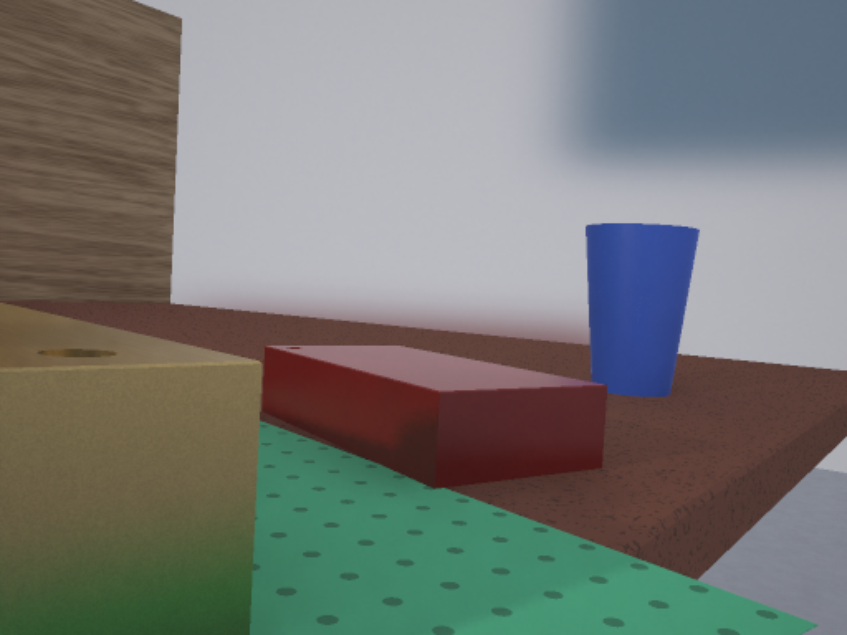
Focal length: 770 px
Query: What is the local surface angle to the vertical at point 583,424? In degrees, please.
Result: 0°
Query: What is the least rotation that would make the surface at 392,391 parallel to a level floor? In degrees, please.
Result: 89°
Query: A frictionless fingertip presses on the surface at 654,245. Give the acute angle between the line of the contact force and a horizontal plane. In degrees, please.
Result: 6°
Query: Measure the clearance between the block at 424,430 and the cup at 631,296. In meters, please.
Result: 0.16 metres
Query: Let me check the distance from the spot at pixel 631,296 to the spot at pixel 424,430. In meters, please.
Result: 0.28 metres
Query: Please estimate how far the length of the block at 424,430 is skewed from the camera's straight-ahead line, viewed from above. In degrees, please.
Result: 34°
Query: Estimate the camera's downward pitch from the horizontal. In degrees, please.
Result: 3°
